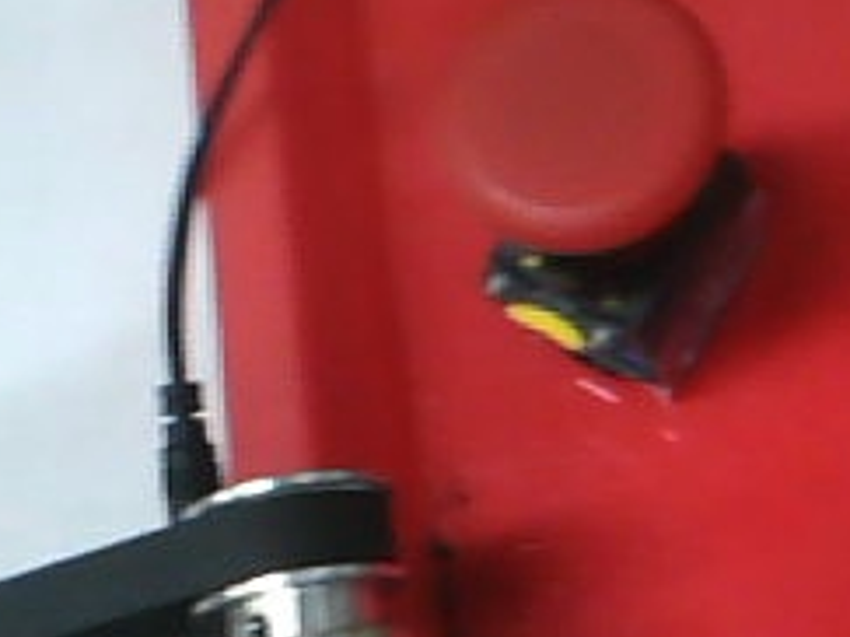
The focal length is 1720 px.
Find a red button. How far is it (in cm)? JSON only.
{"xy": [589, 82], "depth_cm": 22.8}
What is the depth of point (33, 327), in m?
0.31
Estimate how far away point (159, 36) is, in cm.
32.2
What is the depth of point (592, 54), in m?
0.23
